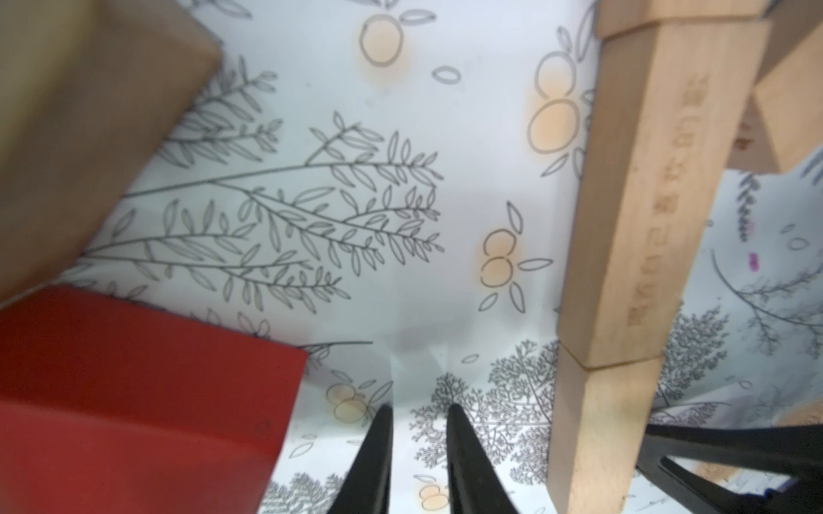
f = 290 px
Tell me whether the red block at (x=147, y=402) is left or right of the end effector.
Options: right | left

left

